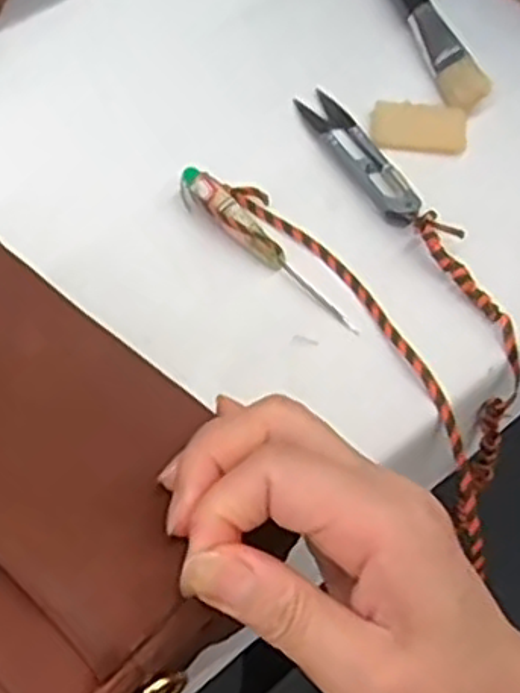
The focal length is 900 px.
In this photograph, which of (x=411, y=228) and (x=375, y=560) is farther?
(x=411, y=228)

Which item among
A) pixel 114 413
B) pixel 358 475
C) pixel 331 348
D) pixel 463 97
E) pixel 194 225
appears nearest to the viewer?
pixel 358 475

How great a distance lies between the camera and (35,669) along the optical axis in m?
0.230

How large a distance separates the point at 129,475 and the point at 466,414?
0.661ft

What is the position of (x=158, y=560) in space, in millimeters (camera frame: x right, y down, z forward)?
(-29, 62, 256)

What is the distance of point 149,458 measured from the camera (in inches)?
11.09

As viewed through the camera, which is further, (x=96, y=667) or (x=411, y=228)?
(x=411, y=228)

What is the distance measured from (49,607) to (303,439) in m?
0.086

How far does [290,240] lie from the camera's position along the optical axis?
42.9cm

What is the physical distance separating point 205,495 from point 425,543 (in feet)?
0.203

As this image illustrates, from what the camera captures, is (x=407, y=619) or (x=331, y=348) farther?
(x=331, y=348)

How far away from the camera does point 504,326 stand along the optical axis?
1.319 feet

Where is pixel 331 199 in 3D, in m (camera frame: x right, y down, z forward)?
(0.035, -0.073, 0.458)

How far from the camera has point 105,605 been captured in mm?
243

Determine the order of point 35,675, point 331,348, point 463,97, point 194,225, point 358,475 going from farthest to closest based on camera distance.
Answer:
point 463,97 > point 194,225 > point 331,348 > point 358,475 > point 35,675

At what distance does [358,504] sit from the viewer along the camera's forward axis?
0.808ft

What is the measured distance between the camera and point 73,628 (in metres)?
0.237

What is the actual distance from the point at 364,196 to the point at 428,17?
13.5cm

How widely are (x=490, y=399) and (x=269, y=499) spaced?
19.3cm

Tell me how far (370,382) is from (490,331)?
0.195 feet

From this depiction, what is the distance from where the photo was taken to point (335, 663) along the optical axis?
23.9 centimetres

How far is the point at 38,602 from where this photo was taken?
0.238 meters

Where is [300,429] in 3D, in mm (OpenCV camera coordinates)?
(12, 25, 265)
